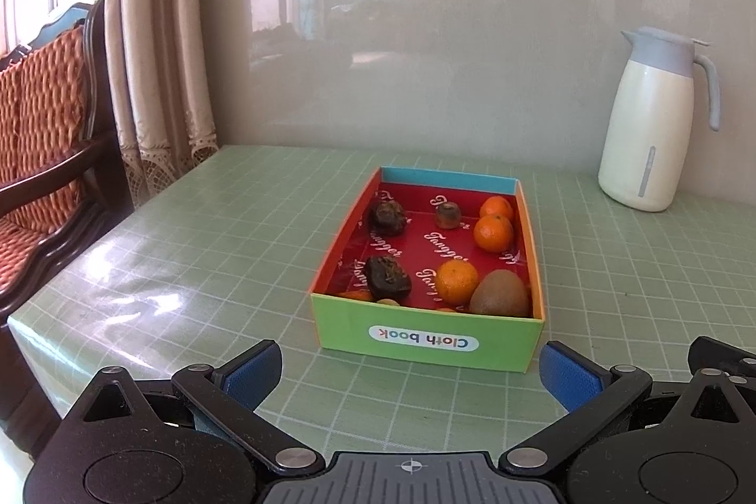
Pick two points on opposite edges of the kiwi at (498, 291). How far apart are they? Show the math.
Actual size ≈ 4.2 cm
Edge pixels: (475, 290), (528, 294)
Apparent size = √((528 - 475)² + (294 - 290)²) = 53 px
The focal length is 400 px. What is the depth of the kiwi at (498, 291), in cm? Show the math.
Distance = focal length · actual size / apparent size = 400 · 4.2 / 53 = 31.7 cm
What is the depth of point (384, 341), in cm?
28.6
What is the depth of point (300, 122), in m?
0.703
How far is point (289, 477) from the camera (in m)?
0.056
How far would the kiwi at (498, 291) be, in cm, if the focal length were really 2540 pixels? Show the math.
Distance = focal length · actual size / apparent size = 2540 · 4.2 / 53 = 201.3 cm
